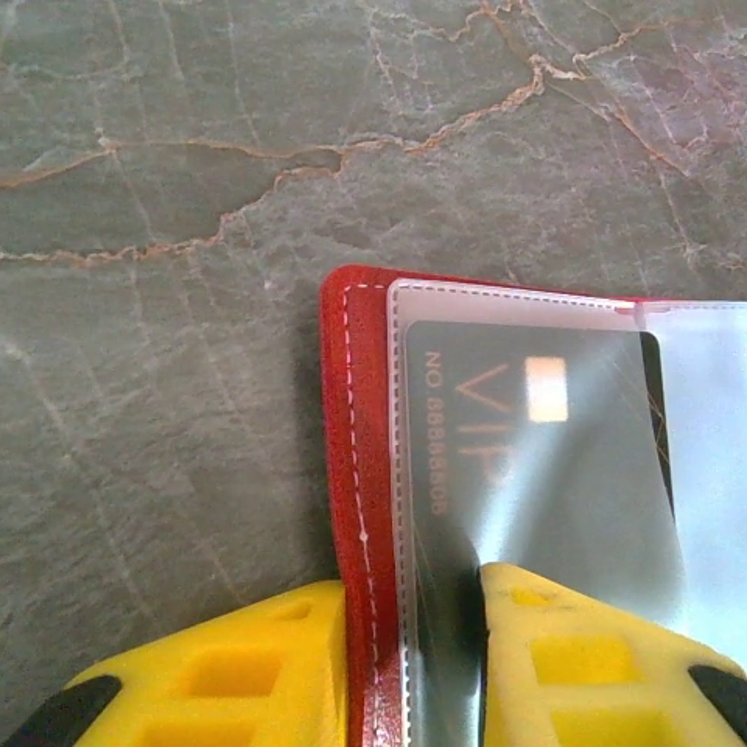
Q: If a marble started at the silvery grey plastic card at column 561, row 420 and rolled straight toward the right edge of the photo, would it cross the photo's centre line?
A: No.
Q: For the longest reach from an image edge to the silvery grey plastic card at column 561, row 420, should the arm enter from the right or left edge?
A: Left.
